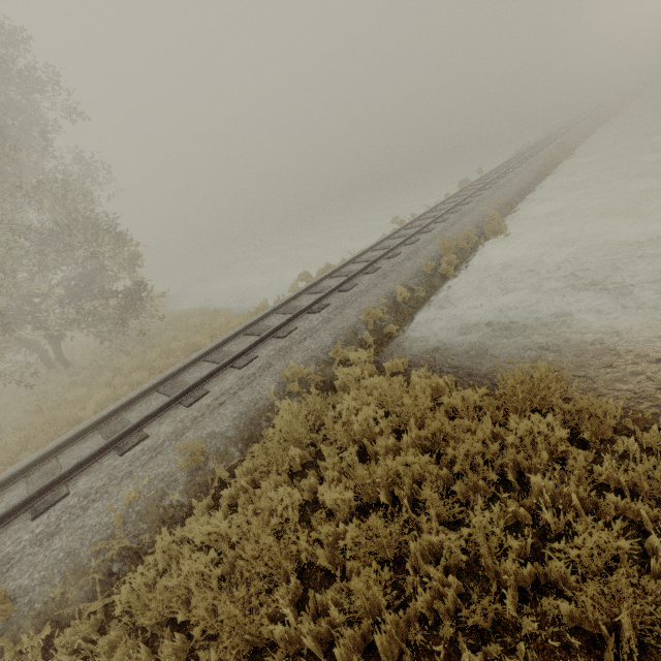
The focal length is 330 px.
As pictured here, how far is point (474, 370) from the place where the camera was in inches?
234

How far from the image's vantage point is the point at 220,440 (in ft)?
19.2

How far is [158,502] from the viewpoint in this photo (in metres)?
4.95

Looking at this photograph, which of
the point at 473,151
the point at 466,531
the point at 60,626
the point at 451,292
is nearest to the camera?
the point at 466,531

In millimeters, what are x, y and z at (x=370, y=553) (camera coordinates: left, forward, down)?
(-446, 3711, 2499)

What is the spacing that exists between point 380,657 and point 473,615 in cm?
91

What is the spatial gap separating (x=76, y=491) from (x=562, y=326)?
9.16 m

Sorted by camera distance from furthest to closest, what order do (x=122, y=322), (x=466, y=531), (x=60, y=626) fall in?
(x=122, y=322) > (x=60, y=626) > (x=466, y=531)

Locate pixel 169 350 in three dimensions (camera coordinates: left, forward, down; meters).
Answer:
(5.99, 12.33, 0.75)

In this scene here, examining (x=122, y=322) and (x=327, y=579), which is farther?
(x=122, y=322)

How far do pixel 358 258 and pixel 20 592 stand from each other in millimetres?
12285

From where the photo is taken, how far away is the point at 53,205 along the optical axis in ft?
40.1

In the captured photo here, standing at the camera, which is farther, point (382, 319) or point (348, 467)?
point (382, 319)

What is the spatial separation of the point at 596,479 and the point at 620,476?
23cm

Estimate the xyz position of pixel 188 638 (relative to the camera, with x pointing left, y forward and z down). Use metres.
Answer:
(1.54, 3.57, 3.33)

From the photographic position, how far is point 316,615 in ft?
10.8

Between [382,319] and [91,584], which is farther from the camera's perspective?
[382,319]

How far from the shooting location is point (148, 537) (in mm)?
4703

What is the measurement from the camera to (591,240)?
32.5 ft

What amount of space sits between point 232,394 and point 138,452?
1958 mm

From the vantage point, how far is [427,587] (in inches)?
117

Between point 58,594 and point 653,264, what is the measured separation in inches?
473
